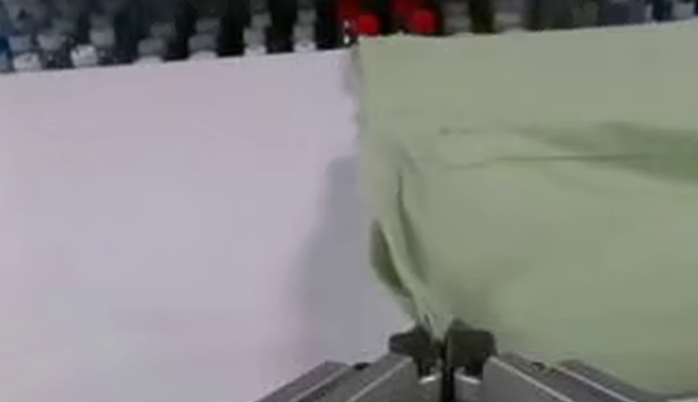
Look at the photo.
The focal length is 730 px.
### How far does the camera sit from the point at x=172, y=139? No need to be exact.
36 centimeters.

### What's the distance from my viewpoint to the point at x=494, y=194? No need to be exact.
30 centimeters.

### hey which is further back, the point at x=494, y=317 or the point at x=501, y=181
The point at x=501, y=181.

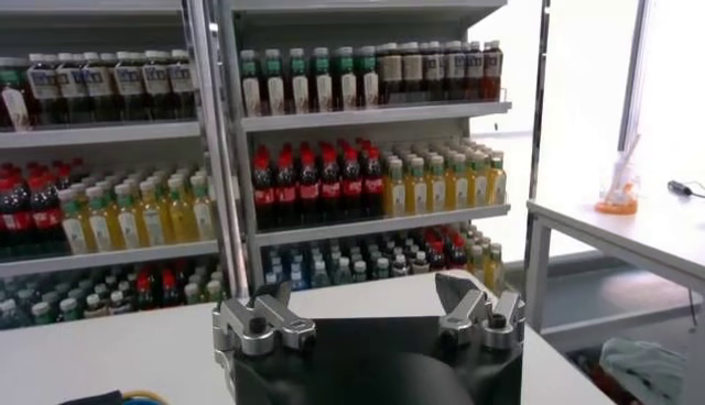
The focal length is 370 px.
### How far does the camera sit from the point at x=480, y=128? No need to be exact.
161 centimeters.

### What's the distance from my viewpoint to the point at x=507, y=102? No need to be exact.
122 centimeters.

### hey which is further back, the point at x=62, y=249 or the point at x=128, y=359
The point at x=62, y=249.

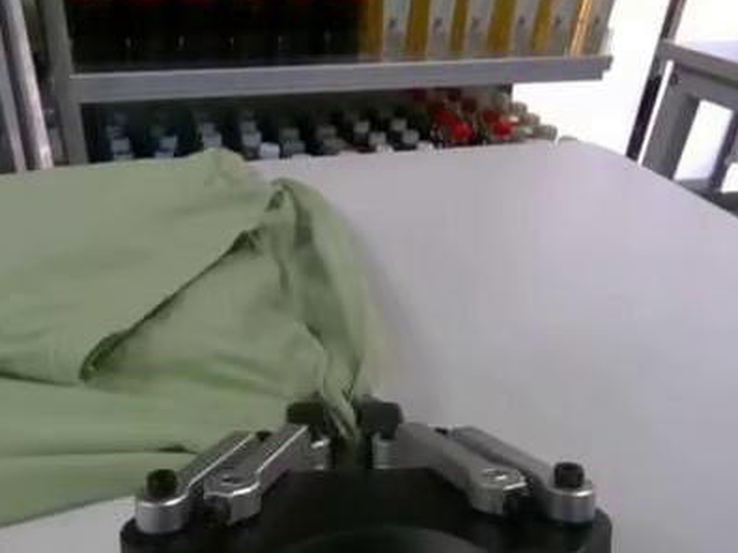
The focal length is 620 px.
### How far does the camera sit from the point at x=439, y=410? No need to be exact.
24 centimeters.

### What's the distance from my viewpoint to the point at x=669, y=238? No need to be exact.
37 centimeters.

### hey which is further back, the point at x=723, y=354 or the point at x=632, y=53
The point at x=632, y=53.

